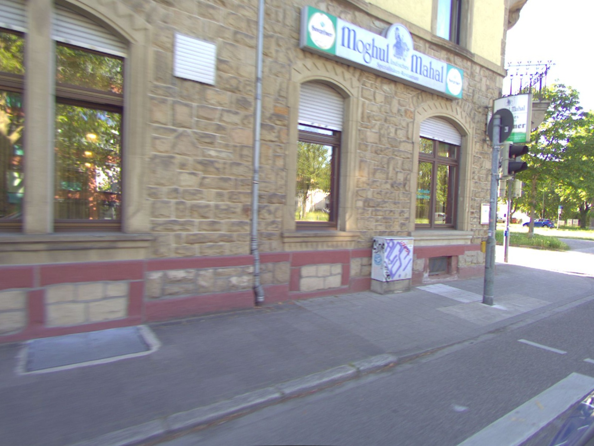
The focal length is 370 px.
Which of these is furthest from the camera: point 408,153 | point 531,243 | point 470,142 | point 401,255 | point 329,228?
point 531,243

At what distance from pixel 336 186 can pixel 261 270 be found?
216 centimetres

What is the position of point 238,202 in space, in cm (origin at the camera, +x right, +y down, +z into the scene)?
(-83, -29, 529)

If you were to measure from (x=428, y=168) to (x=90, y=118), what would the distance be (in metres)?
6.92

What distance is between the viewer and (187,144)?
4823 millimetres

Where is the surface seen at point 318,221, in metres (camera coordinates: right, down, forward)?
(0.39, -0.03, 6.59)

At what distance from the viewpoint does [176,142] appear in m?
4.73

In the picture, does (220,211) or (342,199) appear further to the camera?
(342,199)

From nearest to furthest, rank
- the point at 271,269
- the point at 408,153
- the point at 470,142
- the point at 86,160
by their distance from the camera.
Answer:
the point at 86,160
the point at 271,269
the point at 408,153
the point at 470,142

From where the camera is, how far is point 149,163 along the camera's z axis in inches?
181

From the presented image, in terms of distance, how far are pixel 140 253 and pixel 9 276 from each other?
1289 mm

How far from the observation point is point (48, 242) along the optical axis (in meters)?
4.01

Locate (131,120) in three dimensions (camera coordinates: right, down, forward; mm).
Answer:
(-2010, -1198, 4473)

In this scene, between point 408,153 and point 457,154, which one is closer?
point 408,153

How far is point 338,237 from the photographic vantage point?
21.4ft

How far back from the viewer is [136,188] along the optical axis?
4510 millimetres

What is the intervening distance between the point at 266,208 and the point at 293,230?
583 mm

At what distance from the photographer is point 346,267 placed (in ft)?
21.9

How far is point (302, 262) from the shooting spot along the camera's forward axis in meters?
6.11

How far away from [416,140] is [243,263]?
4526mm

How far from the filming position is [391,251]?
267 inches

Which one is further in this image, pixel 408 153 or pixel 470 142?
pixel 470 142

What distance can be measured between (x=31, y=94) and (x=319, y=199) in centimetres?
446
